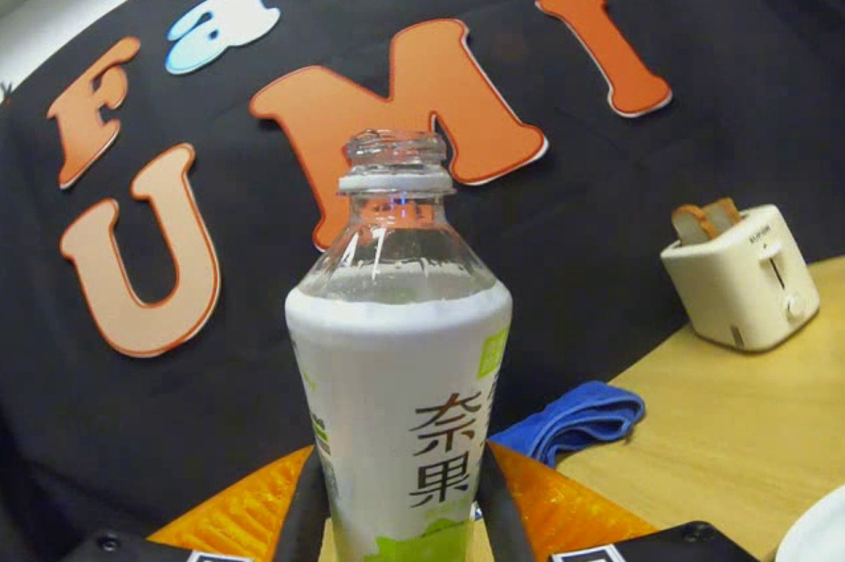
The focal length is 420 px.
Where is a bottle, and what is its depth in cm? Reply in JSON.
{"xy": [398, 310], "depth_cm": 8.4}
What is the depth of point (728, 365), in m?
0.391
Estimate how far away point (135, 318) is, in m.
0.535
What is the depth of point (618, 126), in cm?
56.7
